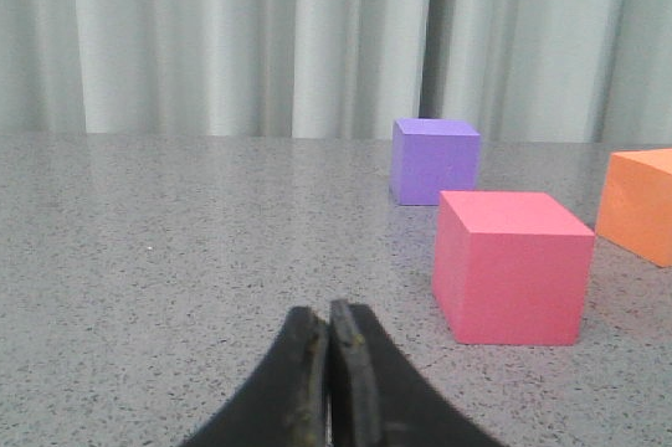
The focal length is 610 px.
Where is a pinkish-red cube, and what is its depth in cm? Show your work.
Location: (509, 266)
Opposite edges: (434, 265), (589, 271)
Size in the image = sqrt((589 - 434)^2 + (271 - 265)^2) = 155 px
Physical size: about 8.1 cm
Distance = focal length * physical size / size in the image = 610 * 8.1 / 155 = 31.9 cm
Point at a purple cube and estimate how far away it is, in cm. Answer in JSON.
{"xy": [435, 160], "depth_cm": 48.5}
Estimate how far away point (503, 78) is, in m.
0.736
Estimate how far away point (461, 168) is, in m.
0.488
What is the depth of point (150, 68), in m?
0.701
